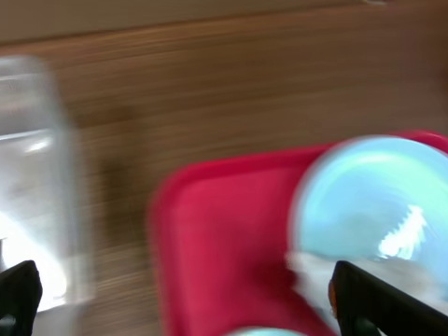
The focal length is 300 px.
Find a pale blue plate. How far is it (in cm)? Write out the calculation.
Location: (391, 202)
Edges: (392, 255), (433, 149)
Apparent size = sqrt((433 - 392)^2 + (255 - 149)^2) = 114 px
True size ≈ 10.4 cm
Depth = focal length * true size / apparent size = 300 * 10.4 / 114 = 27.4 cm
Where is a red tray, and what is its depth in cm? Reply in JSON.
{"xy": [221, 204], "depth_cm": 27.3}
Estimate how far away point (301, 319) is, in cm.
25.5
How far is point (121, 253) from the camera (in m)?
0.26
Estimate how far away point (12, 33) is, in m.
0.30
